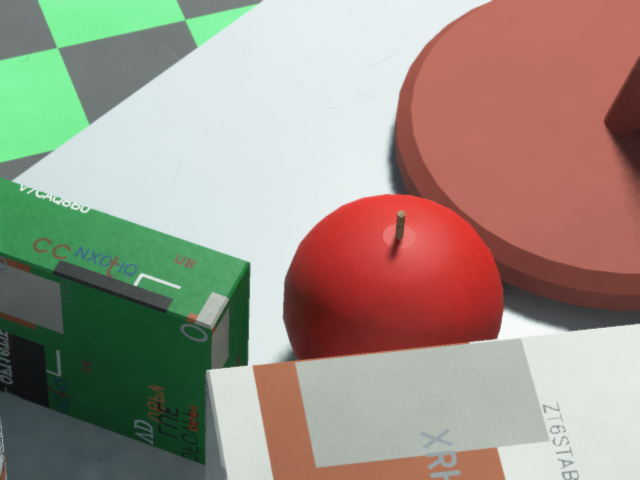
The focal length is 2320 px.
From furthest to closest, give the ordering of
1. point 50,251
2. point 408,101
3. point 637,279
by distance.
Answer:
point 408,101
point 637,279
point 50,251

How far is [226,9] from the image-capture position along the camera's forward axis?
2.807 ft

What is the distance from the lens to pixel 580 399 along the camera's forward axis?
0.55 metres

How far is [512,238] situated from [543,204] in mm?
19

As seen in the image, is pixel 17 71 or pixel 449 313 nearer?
pixel 449 313

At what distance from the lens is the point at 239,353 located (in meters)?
0.70

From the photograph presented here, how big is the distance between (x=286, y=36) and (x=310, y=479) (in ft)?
1.13

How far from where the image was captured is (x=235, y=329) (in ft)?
2.27

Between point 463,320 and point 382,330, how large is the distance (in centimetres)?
2.5

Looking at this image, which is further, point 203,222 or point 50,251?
point 203,222

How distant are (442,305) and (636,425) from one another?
15.8 cm

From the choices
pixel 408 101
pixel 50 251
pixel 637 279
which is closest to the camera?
pixel 50 251

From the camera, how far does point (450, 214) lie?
2.344 feet

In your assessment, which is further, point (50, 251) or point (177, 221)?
point (177, 221)

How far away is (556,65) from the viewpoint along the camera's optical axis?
816mm

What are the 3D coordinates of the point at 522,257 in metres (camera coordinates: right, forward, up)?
(0.066, 0.758, -0.006)

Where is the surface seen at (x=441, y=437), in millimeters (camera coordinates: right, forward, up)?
(28, 537, -46)

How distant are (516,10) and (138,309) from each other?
22.7cm

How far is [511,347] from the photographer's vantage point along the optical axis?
55.5cm

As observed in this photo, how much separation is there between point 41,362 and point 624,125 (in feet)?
0.72

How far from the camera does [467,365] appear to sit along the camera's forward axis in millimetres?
551

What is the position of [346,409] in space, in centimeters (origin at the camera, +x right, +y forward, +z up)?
(0.6, 54.1, -4.0)

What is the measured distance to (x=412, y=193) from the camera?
78.7cm
